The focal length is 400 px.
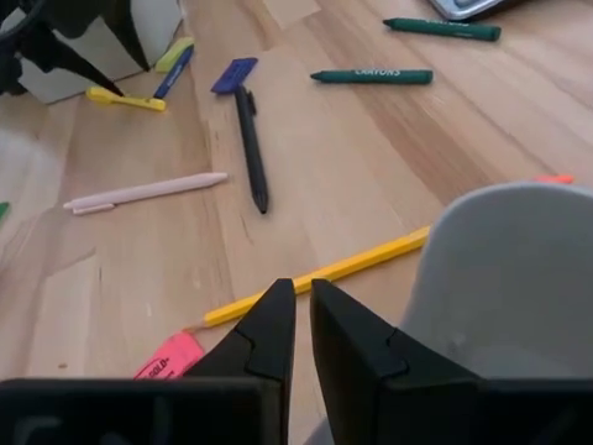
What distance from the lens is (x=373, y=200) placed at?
216 mm

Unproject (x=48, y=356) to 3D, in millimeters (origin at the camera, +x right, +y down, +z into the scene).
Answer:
(-145, 78, 222)

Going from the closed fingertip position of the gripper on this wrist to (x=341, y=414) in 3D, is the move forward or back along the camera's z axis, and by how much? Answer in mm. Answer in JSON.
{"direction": "back", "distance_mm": 27}

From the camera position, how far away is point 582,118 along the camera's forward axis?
0.205 m

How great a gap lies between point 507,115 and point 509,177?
4.4 cm

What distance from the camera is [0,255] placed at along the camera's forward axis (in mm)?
302

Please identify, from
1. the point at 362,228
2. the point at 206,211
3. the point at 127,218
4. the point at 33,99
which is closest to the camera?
the point at 362,228

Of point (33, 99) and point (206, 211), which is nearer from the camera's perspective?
point (206, 211)

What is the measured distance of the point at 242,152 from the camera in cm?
27.9

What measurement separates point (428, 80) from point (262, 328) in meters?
0.230

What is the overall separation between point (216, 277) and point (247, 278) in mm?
20

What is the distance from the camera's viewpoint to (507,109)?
0.224 metres

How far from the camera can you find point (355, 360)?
73 mm

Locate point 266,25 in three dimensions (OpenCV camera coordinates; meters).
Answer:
(-0.030, -0.192, 0.389)

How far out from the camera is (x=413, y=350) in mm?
68

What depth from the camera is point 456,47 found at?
0.271m

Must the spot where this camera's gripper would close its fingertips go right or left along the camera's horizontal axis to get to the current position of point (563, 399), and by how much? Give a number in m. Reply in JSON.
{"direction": "right", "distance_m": 0.021}

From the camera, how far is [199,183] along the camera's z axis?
0.267 m

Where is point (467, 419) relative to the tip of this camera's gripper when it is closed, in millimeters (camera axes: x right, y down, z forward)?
(15, 1, -67)

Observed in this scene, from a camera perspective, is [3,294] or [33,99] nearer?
[3,294]

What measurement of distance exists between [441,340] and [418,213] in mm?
88

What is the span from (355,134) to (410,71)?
5.7 cm

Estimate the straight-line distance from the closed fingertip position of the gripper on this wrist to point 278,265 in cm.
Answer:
10.1

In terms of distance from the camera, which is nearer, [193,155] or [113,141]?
[193,155]

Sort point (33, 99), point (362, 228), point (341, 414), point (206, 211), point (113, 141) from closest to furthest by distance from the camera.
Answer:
point (341, 414) < point (362, 228) < point (206, 211) < point (113, 141) < point (33, 99)

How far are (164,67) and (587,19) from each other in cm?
34.7

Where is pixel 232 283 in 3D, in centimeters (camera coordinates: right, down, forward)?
(-3.4, 3.3, 21.2)
